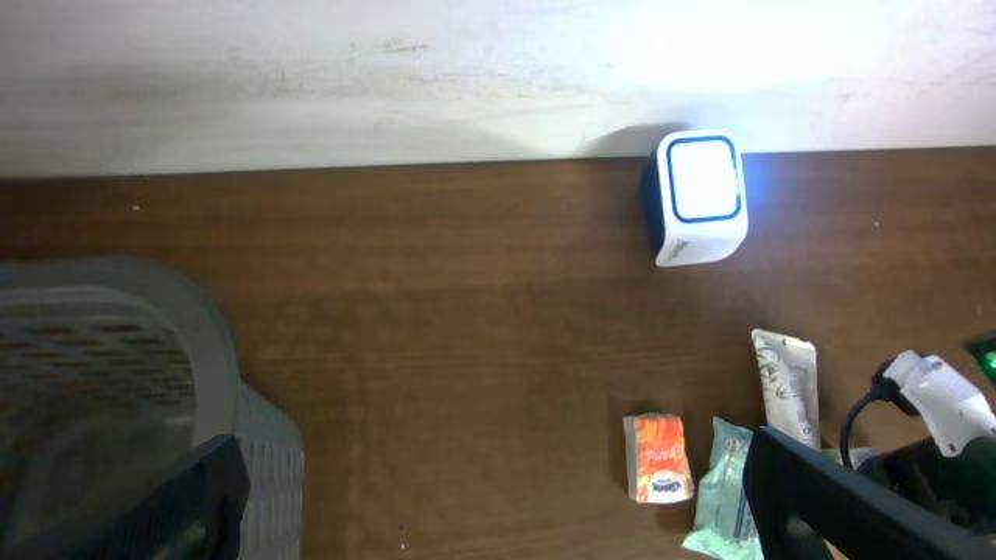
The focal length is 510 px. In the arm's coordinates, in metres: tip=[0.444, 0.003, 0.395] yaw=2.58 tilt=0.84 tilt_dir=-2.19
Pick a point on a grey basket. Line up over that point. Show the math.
Grey basket: at (122, 389)
Going straight down, the gripper lands at: (470, 476)
Gap right in the image ≈ -0.281 m
Gap up in the image ≈ 0.061 m
Image right, in the arm's axes = (cos(yaw), sin(yaw)) = (cos(2.58), sin(2.58)) = (-0.846, 0.533)
Image up, in the arm's axes = (-sin(yaw), cos(yaw)) = (-0.533, -0.846)
Move = gap right * image right + gap up * image up = -0.281 * (-0.846, 0.533) + 0.061 * (-0.533, -0.846) = (0.205, -0.201) m
New position = tip + move = (0.444, 0.003) + (0.205, -0.201) = (0.649, -0.198) m
Distance to move = sqrt(0.205^2 + (-0.201)^2) = 0.287 m
Lined up before the move (within 0.02 m)? 0.287 >= 0.02, so no
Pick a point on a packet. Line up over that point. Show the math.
Packet: at (659, 473)
Going straight down, the gripper lands at: (470, 476)
Gap right in the image ≈ 0.172 m
Gap up in the image ≈ 0.003 m
Image right, in the arm's axes = (cos(yaw), sin(yaw)) = (cos(2.58), sin(2.58)) = (-0.846, 0.533)
Image up, in the arm's axes = (-sin(yaw), cos(yaw)) = (-0.533, -0.846)
Move = gap right * image right + gap up * image up = 0.172 * (-0.846, 0.533) + 0.003 * (-0.533, -0.846) = (-0.147, 0.089) m
New position = tip + move = (0.444, 0.003) + (-0.147, 0.089) = (0.297, 0.092) m
Distance to move = sqrt((-0.147)^2 + 0.089^2) = 0.172 m
Lined up before the move (within 0.02 m)? 0.172 >= 0.02, so no
